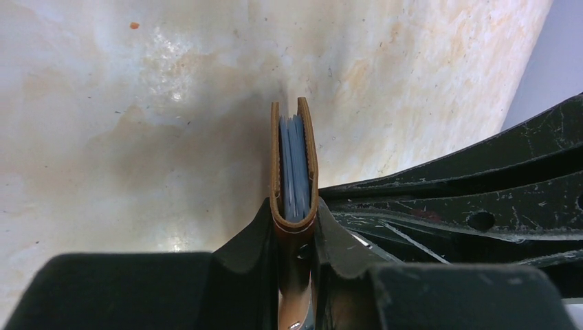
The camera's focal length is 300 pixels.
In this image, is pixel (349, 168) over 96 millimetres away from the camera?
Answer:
yes
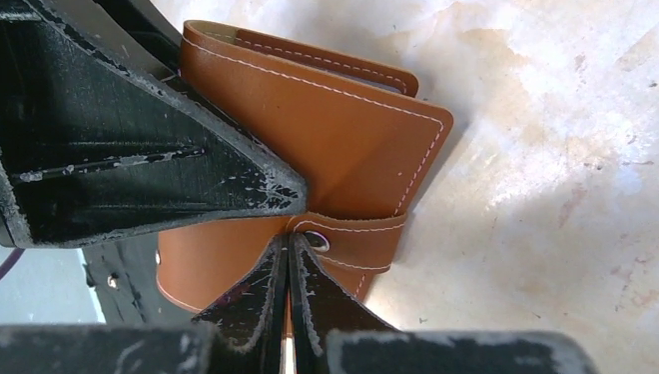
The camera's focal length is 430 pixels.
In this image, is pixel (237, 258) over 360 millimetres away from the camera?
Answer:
no
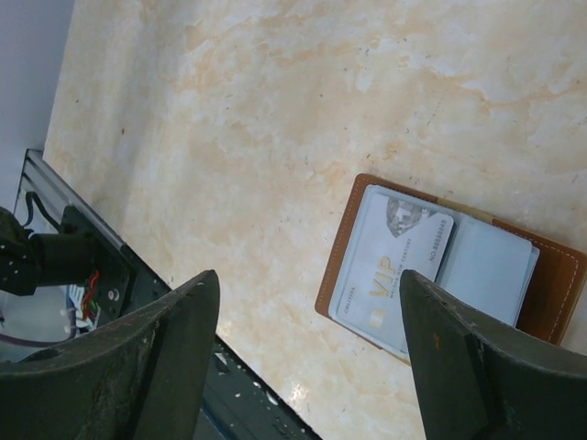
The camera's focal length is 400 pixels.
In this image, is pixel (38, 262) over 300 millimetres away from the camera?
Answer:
yes
